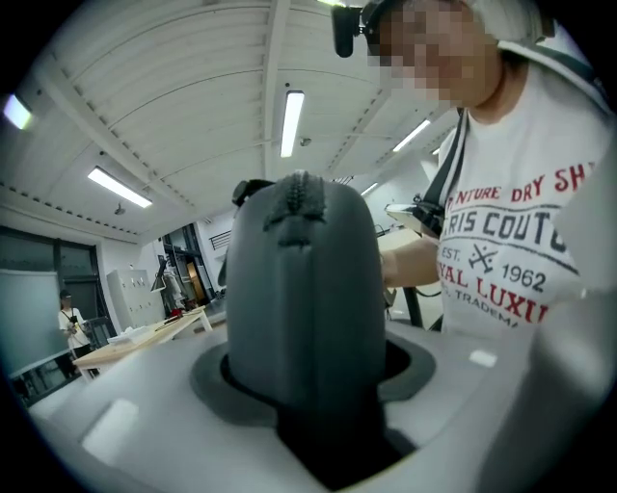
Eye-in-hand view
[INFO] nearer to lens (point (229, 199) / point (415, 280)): point (415, 280)
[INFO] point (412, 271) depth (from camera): 27.8 cm
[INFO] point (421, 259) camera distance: 27.2 cm
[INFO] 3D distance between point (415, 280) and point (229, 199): 419.2 cm
